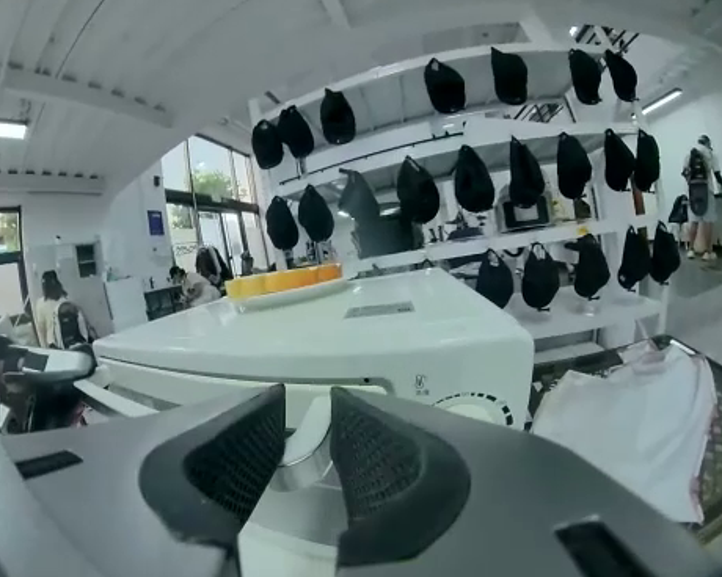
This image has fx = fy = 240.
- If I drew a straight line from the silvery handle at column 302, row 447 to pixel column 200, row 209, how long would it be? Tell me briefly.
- Looks like 5.74 metres.
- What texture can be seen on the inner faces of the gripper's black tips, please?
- They have a mesh-like grid of small raised or dimpled marks.
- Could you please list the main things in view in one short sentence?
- In view are a gripper, a white microwave-like appliance with a dial, yellow-orange items on a pale dish, rows of hanging black bags on white racks, a white cloth and some people in the background.
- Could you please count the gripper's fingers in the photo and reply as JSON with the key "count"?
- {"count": 2}
